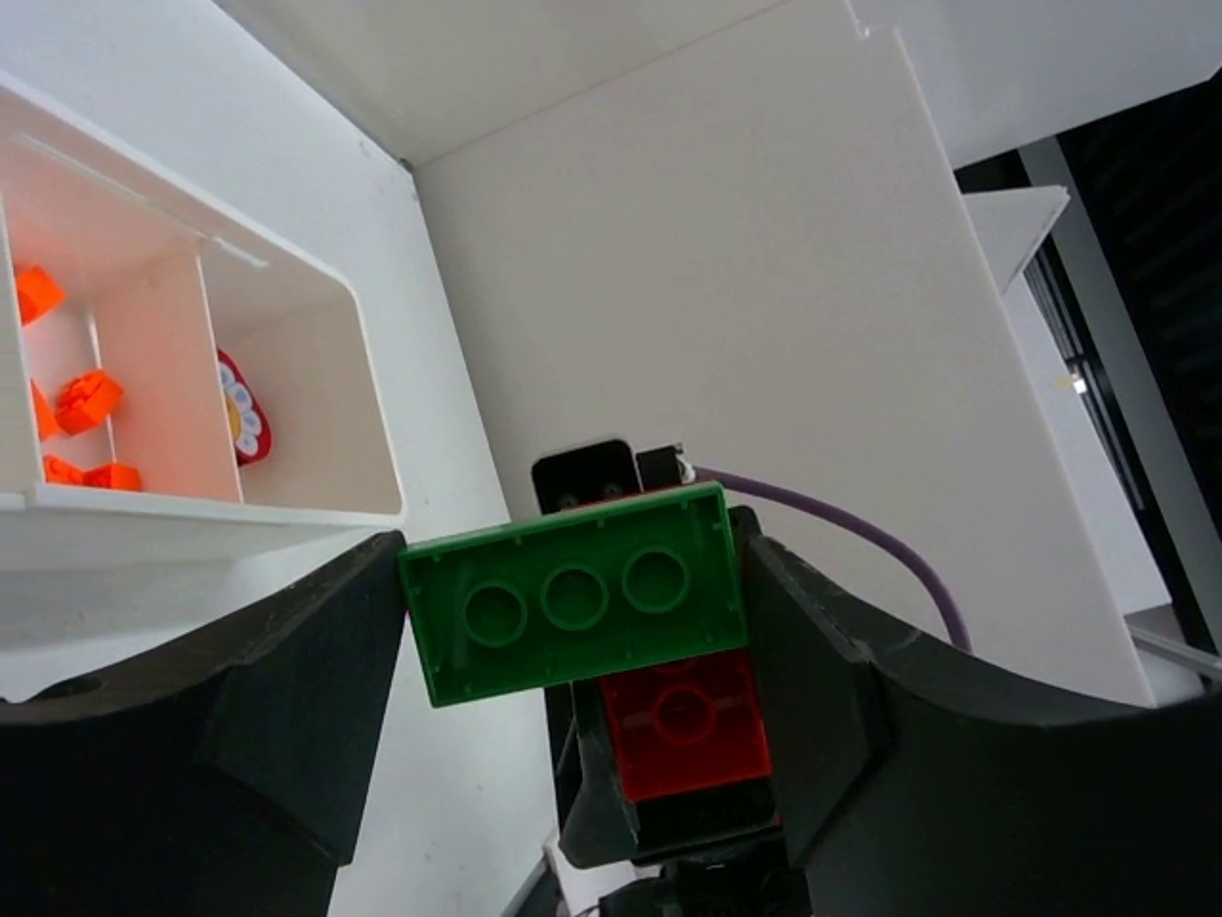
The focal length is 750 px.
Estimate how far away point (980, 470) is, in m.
0.725
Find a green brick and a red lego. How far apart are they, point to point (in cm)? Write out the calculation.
Green brick: pixel (625, 583), depth ≈ 13.4 cm
Red lego: pixel (684, 725), depth ≈ 15.2 cm
Gap across the image ≈ 3.4 cm
Depth gap = 15.2 − 13.4 = 1.8 cm
Distance = √(gap across the image² + depth gap²) = √(3.4² + 1.8²) = 3.8 cm
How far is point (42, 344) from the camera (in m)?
0.314
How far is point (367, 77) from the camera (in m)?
0.712
